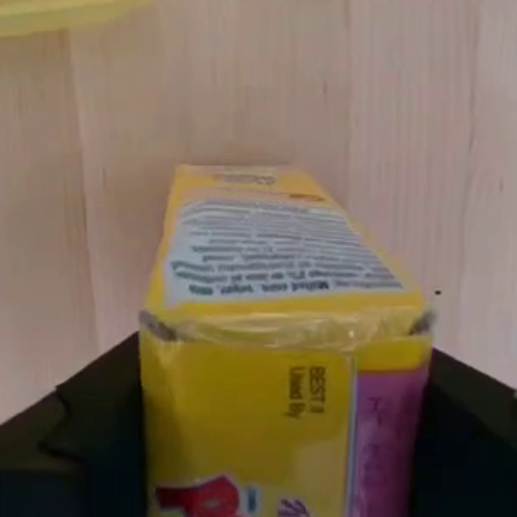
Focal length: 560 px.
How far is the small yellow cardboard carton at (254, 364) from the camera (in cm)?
7.8
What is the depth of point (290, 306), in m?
0.074
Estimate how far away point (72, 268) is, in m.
0.194
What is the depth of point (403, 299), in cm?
7.6
